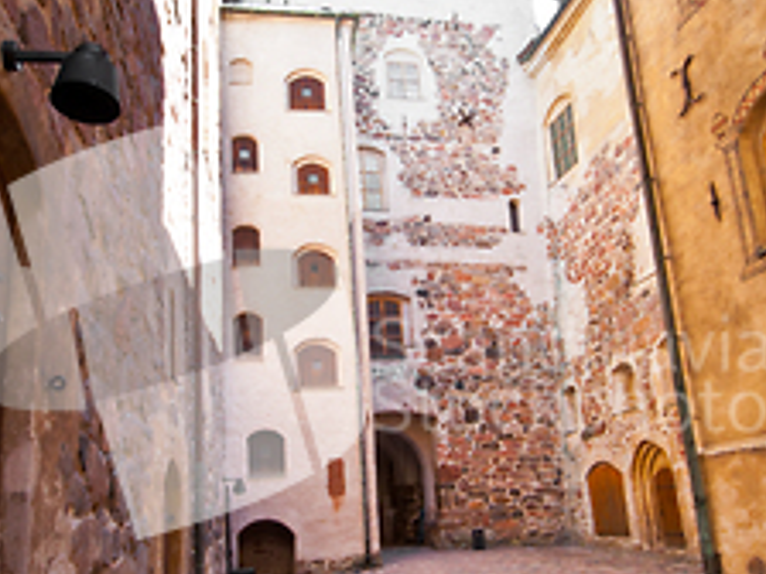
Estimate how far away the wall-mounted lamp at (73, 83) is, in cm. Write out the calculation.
Edge pixels: (3, 68), (116, 68)
Real size ≈ 34.9 cm
Size in pixels = 116 - 3 = 113 px
Focal length ≈ 740 px
Distance from the camera = focal length * real size / size in pixels = 740 * 34.9 / 113 = 228.5 cm
